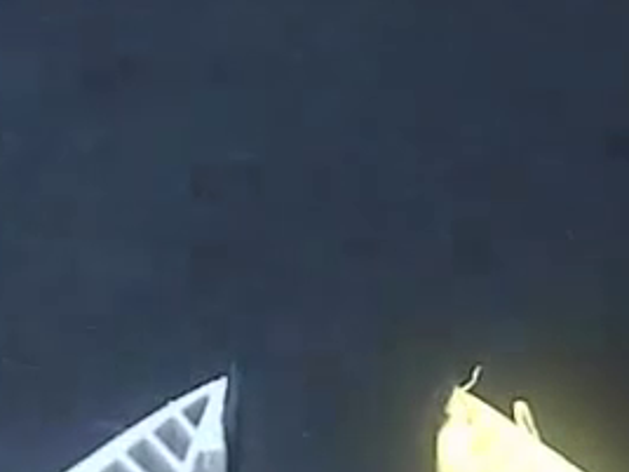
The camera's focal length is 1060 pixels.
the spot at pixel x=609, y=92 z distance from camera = 21.1 cm
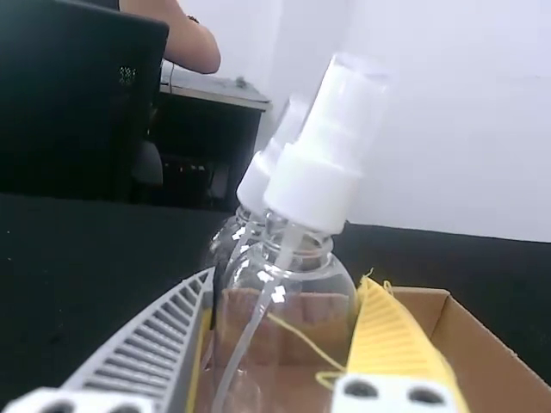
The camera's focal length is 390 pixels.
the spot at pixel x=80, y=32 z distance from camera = 49.5 cm
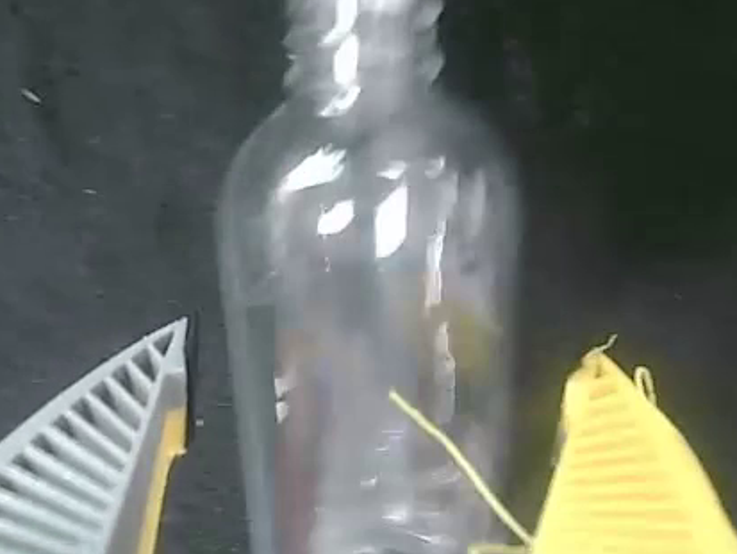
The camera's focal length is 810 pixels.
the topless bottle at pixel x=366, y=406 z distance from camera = 11.6 cm
